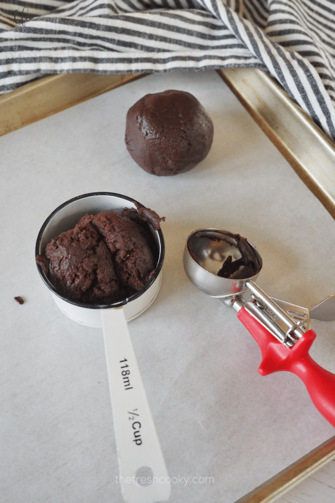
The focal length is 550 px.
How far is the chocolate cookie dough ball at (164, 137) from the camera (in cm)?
39.2
